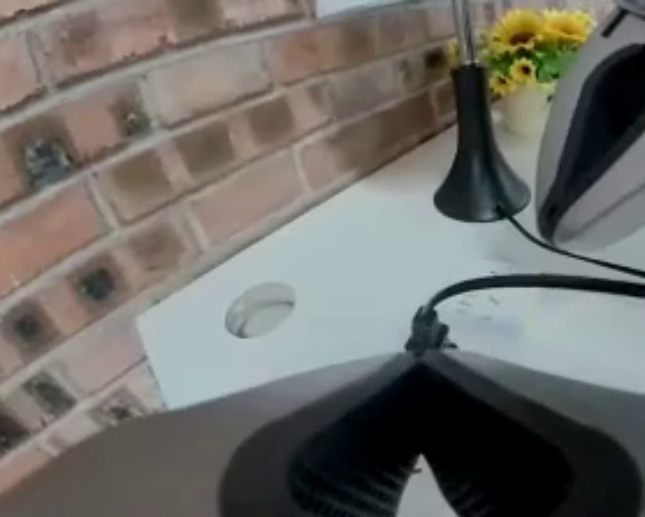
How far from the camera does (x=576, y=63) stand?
117 millimetres

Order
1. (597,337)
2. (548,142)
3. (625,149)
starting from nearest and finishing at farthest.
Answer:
1. (625,149)
2. (548,142)
3. (597,337)

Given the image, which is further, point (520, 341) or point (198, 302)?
point (198, 302)

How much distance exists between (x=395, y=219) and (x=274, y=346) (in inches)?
6.40

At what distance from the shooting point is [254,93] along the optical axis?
0.31 meters

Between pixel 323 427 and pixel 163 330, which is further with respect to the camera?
pixel 163 330

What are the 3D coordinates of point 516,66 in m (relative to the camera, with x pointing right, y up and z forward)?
(0.212, 0.212, 0.310)

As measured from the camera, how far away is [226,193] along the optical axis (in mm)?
334

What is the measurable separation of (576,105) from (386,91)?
1.042ft

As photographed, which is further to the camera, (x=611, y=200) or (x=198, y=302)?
(x=198, y=302)

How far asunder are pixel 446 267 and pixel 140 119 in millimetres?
271

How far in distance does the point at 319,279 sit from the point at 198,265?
0.12 m

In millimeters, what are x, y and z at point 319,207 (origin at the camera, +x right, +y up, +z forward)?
(-5, 56, 391)

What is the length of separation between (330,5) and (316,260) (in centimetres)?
20.5

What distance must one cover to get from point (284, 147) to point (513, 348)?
0.28m

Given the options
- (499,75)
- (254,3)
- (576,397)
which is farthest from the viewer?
(499,75)

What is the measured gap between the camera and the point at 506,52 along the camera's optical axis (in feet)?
1.04

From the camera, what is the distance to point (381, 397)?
9.8 cm

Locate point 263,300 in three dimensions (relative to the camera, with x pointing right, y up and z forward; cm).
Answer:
(-5.1, -3.6, 31.5)

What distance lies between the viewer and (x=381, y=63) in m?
0.38

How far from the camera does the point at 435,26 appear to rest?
1.314 feet

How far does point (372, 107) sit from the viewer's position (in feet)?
1.29

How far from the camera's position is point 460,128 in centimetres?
27.3
